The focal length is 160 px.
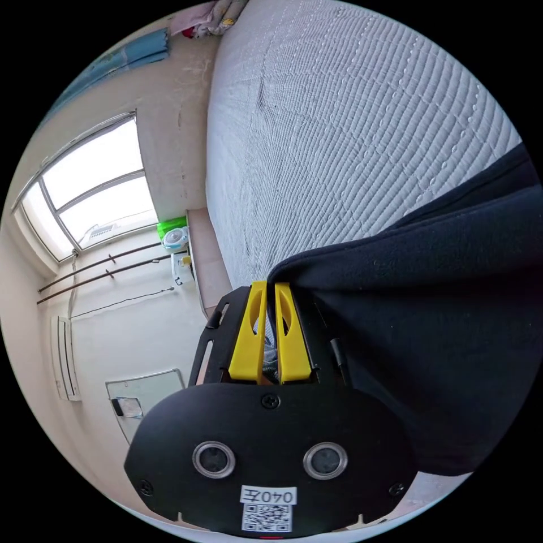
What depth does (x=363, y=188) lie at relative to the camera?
5.47 inches

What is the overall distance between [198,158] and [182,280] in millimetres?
1251

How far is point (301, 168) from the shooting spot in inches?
8.58

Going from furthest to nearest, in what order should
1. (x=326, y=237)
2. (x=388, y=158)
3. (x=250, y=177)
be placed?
(x=250, y=177)
(x=326, y=237)
(x=388, y=158)

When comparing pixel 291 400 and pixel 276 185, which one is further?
pixel 276 185

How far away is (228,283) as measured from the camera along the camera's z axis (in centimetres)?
132.0

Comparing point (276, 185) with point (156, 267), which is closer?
point (276, 185)

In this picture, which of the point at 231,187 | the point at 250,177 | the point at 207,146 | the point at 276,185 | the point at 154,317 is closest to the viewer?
the point at 276,185

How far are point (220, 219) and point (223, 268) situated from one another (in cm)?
50.9

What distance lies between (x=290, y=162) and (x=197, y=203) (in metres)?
1.826

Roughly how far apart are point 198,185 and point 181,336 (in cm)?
157.6

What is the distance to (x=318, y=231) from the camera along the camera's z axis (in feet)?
0.745

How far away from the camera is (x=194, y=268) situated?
1.325 meters

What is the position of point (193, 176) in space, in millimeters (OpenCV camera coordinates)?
(-838, -1057, 1351)

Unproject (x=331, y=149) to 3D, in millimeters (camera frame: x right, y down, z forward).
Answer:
(73, -162, 156)

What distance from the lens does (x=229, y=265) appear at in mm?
1023

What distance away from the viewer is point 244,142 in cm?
38.6

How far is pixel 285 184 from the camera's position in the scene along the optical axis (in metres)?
0.268

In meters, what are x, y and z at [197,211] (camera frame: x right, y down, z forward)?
(-0.915, -0.793, 1.700)

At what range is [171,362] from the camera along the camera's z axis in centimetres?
117.5

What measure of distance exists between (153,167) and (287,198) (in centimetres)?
170.6

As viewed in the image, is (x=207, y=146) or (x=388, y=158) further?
(x=207, y=146)

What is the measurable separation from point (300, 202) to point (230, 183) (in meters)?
0.527
